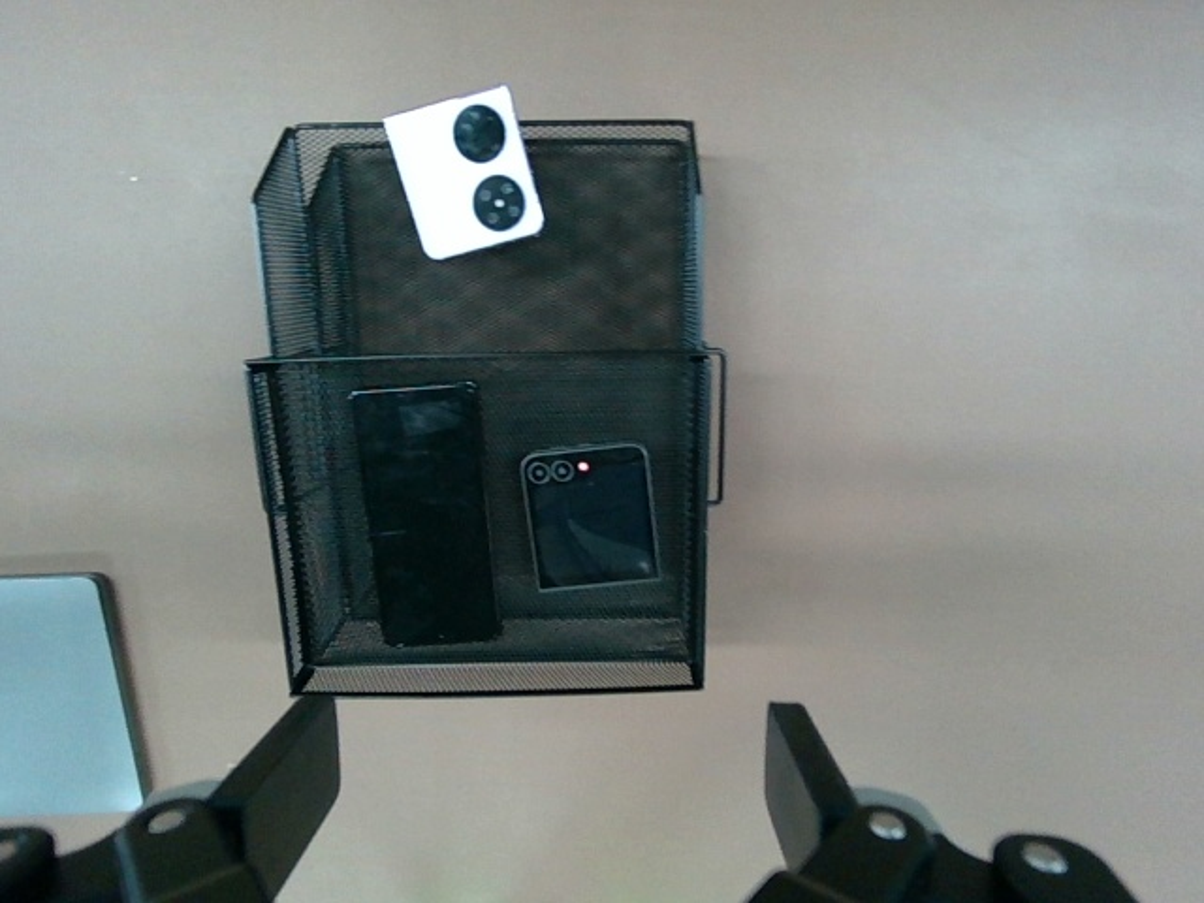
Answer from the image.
the black flip phone at (589, 518)–the rack at (706, 433) distance ... 8 cm.
the lilac-white phone at (465, 170) measured width ... 7 cm.
the black flip phone at (589, 518) width, estimated ... 7 cm.
object width the slab phone at (424, 512) ... 7 cm.
the slab phone at (424, 512) depth ... 41 cm.
measured depth of the black flip phone at (589, 518) ... 41 cm.
